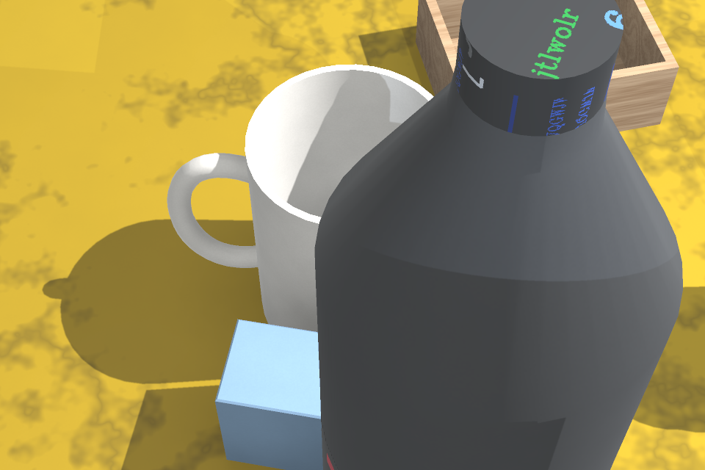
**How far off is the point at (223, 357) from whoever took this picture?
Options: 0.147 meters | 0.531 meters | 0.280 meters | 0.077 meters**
0.531 meters

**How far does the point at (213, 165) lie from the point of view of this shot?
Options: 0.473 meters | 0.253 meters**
0.473 meters

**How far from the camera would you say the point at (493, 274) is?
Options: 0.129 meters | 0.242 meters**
0.242 meters

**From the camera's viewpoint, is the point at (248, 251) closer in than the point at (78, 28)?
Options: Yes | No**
Yes

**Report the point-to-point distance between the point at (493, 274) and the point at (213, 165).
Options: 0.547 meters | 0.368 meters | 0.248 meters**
0.248 meters

